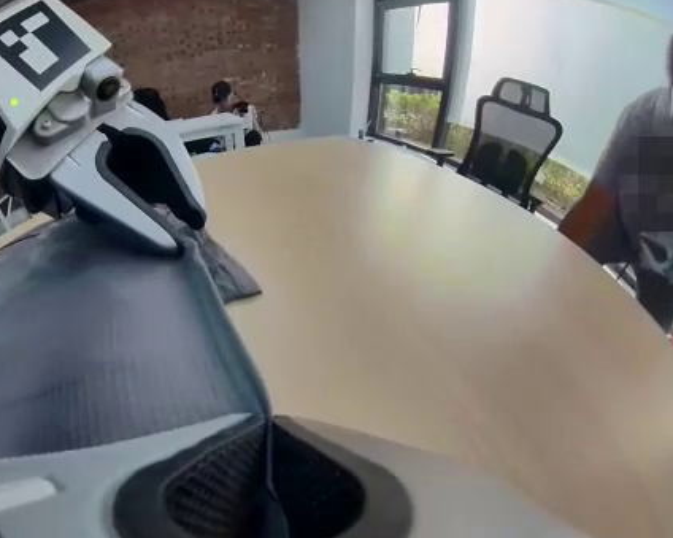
Q: Find the distance between point (x=218, y=368) and the camera. Measure in mm.
A: 112
Q: Find the distance between point (x=456, y=119) and the camera. Measure in mm.
A: 1972
Q: Find the distance between point (x=478, y=224) and the camera. Measure in mm.
A: 308
Q: Find the distance between point (x=189, y=89) and the camera. Measure in mm.
A: 2154
Q: Find the distance between point (x=346, y=119) and the camera. Measure in mm.
A: 2587
Q: Find the distance between point (x=335, y=399) and the camera. Measure in mm.
A: 115
